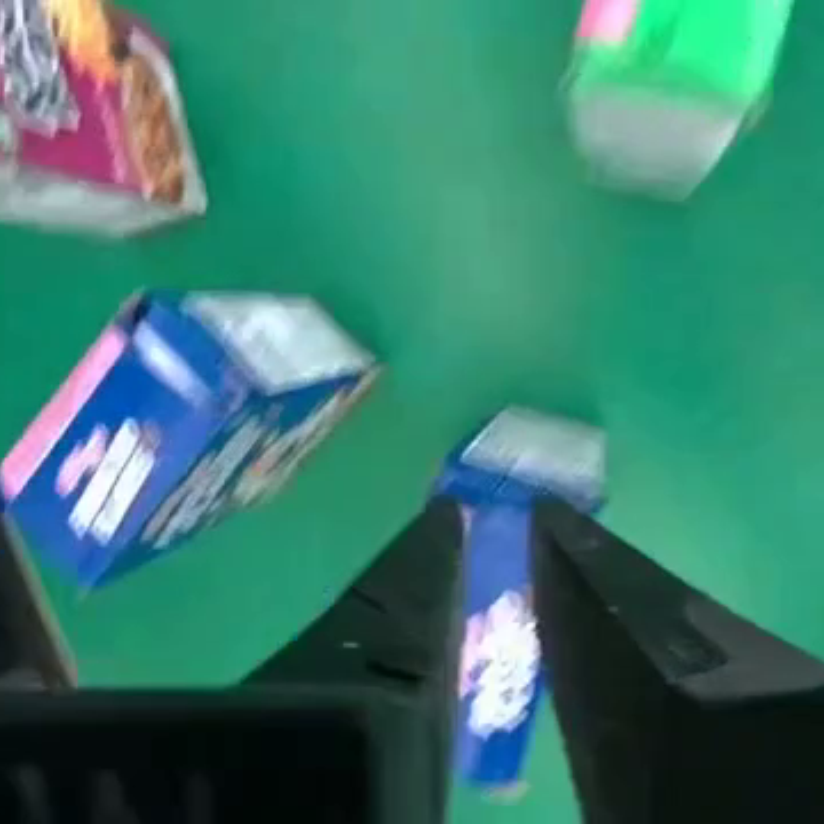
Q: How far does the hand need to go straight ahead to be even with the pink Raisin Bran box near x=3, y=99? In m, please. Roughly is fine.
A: 0.13 m along the approach axis.
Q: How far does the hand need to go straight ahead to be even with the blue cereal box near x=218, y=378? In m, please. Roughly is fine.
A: 0.08 m along the approach axis.
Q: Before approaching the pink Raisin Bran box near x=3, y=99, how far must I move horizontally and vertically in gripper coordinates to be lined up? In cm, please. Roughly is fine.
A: Move 13 cm to the left and 6 cm up.
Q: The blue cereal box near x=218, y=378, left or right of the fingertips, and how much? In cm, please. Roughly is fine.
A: Best guess: 7 cm to the left.
